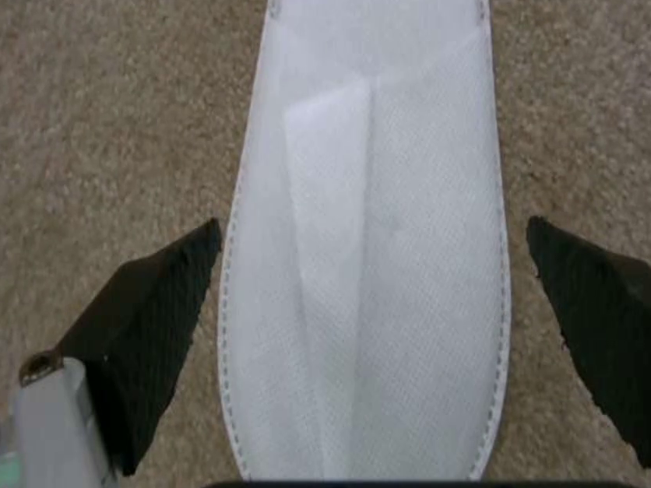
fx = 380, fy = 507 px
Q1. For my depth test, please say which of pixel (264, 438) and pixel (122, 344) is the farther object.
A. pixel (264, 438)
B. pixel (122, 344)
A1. A

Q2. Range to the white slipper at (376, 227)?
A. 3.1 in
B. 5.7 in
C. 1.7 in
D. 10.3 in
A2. B

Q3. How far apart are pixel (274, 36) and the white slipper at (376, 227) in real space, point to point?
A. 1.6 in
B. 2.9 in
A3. B

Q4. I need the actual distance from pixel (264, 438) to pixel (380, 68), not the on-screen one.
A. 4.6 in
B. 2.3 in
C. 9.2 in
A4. A

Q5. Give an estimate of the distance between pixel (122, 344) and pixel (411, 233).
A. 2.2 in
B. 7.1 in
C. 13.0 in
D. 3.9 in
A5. D

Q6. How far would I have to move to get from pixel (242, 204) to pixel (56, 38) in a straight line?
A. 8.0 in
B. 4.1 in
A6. B

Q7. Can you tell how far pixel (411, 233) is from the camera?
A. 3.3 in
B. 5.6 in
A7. B

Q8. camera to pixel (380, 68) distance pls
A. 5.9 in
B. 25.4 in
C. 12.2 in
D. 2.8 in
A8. A

